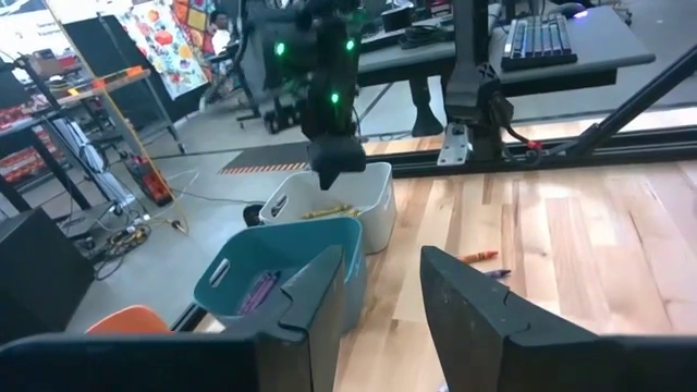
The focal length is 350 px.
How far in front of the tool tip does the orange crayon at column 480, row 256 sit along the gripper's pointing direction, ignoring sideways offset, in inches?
11.9 inches
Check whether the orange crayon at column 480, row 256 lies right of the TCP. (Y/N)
Y
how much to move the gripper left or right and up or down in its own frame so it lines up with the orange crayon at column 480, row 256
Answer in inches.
6.1 inches right and 6.6 inches down
